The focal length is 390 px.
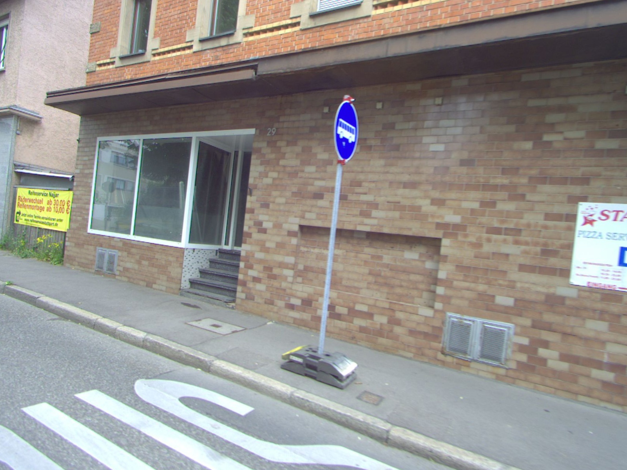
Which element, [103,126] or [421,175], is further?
[103,126]

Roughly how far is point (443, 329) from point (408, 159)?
7.41 ft

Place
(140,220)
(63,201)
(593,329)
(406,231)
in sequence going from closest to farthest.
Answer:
(593,329) → (406,231) → (140,220) → (63,201)

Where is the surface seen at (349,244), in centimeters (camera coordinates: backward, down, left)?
(-589, 14, -54)

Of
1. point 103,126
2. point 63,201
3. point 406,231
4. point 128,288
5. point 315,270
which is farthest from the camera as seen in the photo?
point 63,201

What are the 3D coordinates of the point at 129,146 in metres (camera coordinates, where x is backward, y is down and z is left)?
(-10.09, -2.24, 4.87)

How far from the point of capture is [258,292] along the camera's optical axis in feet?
21.3

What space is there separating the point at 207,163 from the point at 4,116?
817 cm

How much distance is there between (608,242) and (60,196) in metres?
11.2

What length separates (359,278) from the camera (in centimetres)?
580

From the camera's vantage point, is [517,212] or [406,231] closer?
[517,212]

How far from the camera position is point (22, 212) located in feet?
35.5

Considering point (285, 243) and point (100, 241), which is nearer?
point (285, 243)

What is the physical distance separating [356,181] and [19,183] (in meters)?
10.9

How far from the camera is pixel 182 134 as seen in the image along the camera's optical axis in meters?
7.64

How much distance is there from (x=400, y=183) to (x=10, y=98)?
12.1 metres

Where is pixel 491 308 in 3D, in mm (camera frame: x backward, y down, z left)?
(-4830, 875, -2199)

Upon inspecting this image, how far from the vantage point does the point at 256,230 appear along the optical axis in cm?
661

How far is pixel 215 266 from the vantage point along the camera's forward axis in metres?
7.96

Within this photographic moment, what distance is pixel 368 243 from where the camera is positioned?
578cm

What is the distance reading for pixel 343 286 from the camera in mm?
5900

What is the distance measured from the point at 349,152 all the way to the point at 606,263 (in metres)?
3.05

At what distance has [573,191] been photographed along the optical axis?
453 cm
